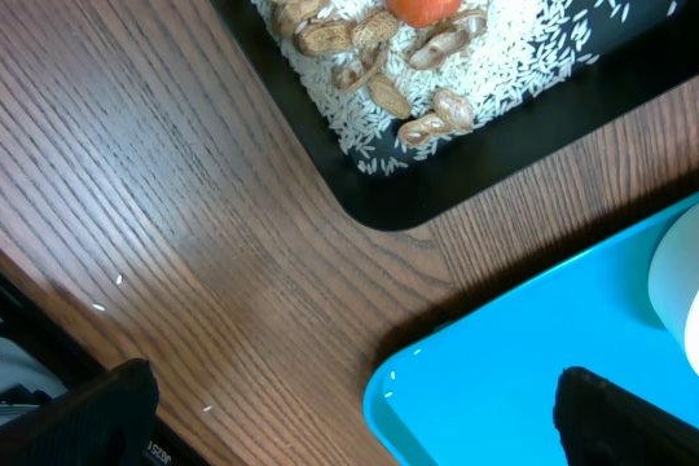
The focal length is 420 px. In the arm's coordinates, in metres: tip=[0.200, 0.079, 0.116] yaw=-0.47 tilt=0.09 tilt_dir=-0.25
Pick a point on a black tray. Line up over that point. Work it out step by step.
Black tray: at (659, 51)
Going straight down, the gripper lands at: (333, 197)
Error right in the picture ~ 0.136 m
Error up in the picture ~ 0.069 m
Picture right, in the arm's axes = (cos(yaw), sin(yaw)) = (cos(-0.47), sin(-0.47)) = (0.892, -0.453)
Picture up, in the arm's axes = (-sin(yaw), cos(yaw)) = (0.453, 0.892)
Move = error right * picture right + error up * picture up = 0.136 * (0.892, -0.453) + 0.069 * (0.453, 0.892) = (0.153, 0.000) m
Goal = tip + move = (0.200, 0.079) + (0.153, 0.000) = (0.353, 0.079) m
Length of the move = sqrt(0.153**2 + 0.000**2) = 0.153 m
Lined up before moving (within 0.02 m)? 0.153 >= 0.02, so no
